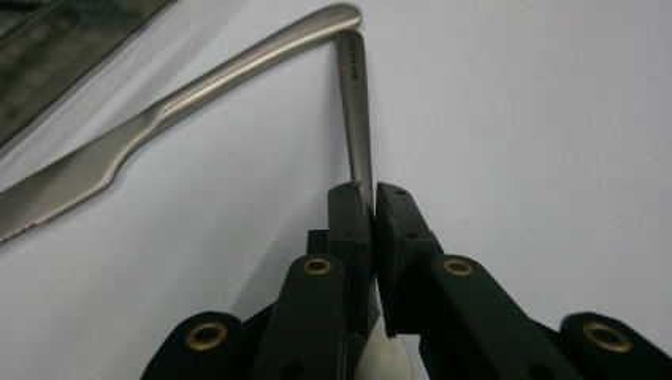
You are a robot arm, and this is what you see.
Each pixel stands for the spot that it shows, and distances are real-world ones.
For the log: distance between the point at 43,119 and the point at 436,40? distance from the point at 43,119 to the point at 436,40 is roughly 18.5 centimeters
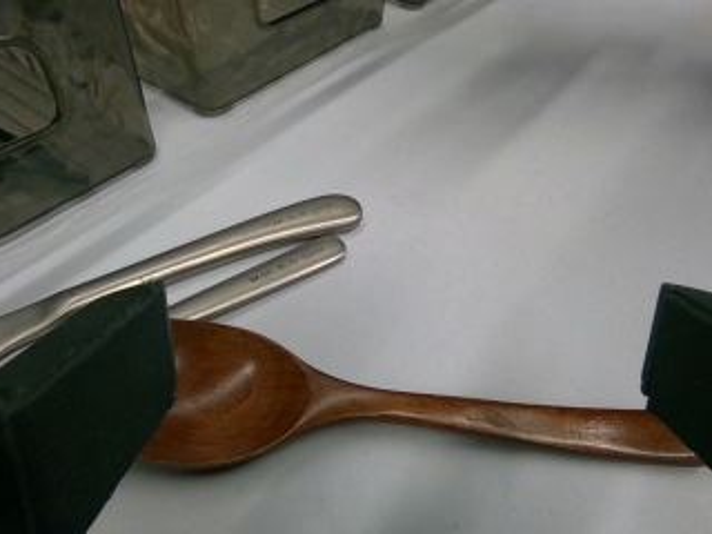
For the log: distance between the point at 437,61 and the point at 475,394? distance from the point at 437,61 to the point at 475,394 is roughly 21.7 centimeters
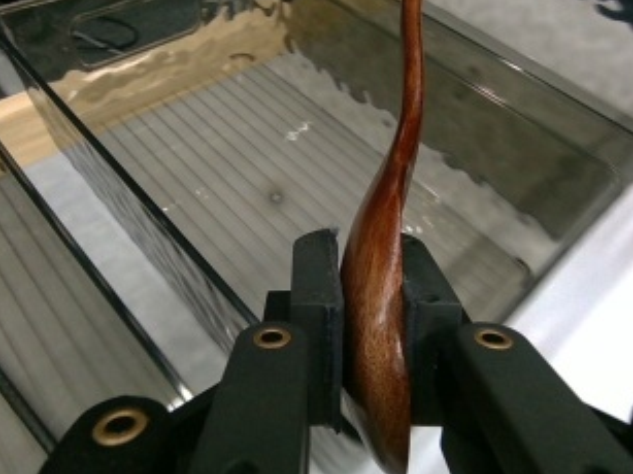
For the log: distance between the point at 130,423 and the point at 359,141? distance from the point at 130,423 to the point at 359,141 is roughly 25.3 centimeters
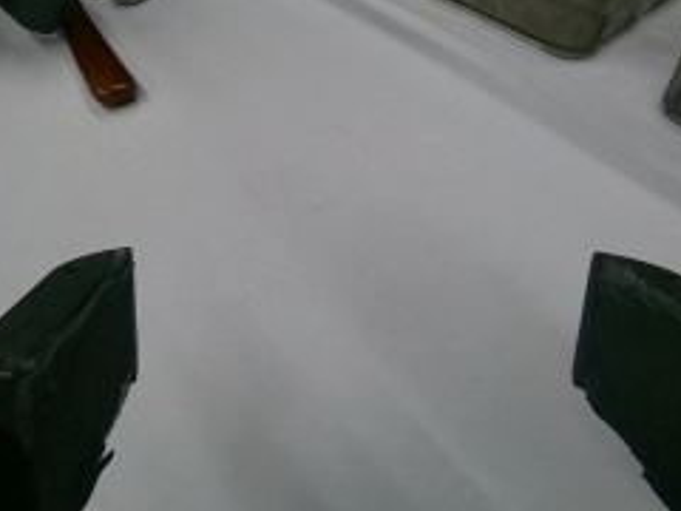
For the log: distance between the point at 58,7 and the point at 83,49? distance from the point at 58,7 to the point at 83,49 is roughly 1.9 centimeters
